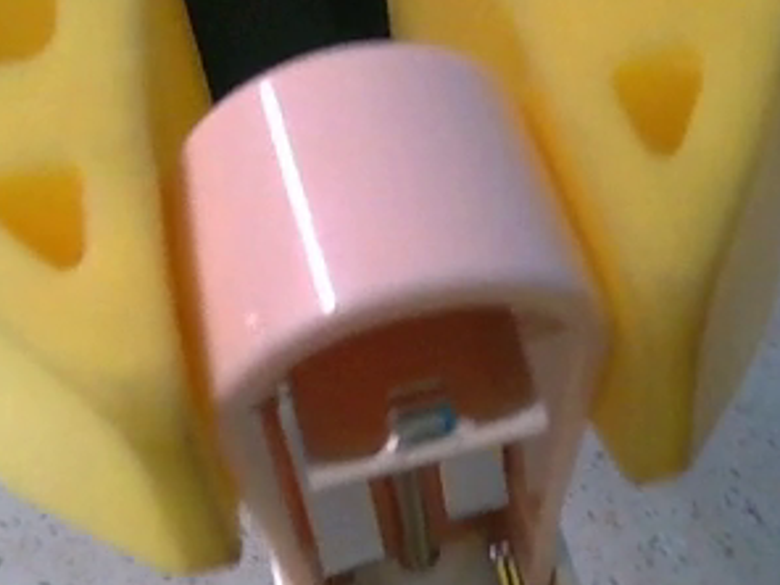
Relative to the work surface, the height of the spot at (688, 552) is 0 millimetres.
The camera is 265 millimetres above the work surface.
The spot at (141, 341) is 233 millimetres above the work surface.
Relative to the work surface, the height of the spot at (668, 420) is 225 millimetres.
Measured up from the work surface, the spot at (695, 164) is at 237 millimetres.
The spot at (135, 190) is 237 millimetres above the work surface.
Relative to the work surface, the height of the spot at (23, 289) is 234 millimetres.
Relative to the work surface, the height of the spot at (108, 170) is 237 millimetres.
